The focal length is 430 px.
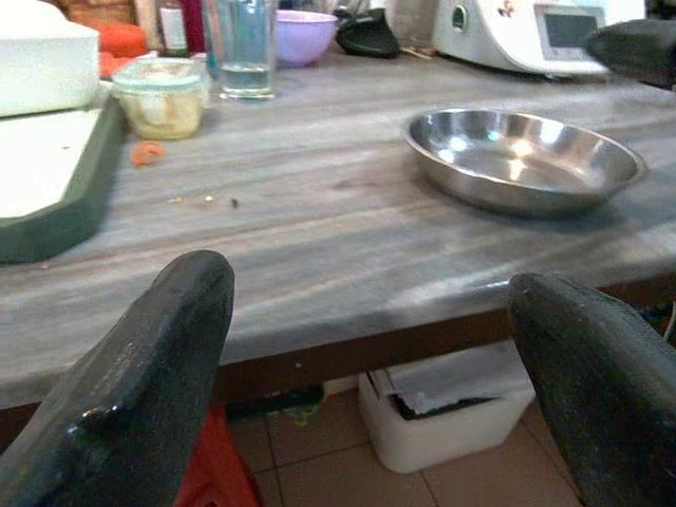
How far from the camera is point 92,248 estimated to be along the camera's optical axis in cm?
21.5

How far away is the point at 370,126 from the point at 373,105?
0.252 ft

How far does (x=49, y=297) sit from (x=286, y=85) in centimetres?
39.2

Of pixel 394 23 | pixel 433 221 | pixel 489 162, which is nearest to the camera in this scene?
pixel 433 221

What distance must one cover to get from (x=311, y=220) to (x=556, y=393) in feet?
0.601

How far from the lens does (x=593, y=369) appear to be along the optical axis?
0.228ft

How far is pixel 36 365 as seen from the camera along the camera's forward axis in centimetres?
15.7

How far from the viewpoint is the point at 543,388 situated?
3.32 inches

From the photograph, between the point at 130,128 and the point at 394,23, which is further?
the point at 394,23

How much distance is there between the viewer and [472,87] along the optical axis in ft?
1.755

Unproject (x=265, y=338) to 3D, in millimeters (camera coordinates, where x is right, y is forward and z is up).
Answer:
(-32, 177, -37)

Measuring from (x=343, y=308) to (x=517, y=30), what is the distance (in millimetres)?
562

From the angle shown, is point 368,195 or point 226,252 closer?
point 226,252

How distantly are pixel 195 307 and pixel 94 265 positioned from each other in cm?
15.8

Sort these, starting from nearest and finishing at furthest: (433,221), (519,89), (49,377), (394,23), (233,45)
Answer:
(49,377)
(433,221)
(233,45)
(519,89)
(394,23)

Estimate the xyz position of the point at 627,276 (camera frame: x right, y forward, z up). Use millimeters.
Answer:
(152, 229, -14)

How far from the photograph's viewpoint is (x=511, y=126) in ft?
1.123

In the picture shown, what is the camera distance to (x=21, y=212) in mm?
202

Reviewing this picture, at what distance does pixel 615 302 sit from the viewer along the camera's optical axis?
0.078m

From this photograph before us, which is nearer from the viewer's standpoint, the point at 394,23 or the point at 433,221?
the point at 433,221

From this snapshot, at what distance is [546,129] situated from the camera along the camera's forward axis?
1.083ft

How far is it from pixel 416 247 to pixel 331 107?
26.1cm

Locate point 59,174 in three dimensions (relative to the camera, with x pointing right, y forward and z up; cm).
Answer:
(-15.7, 23.6, 4.1)
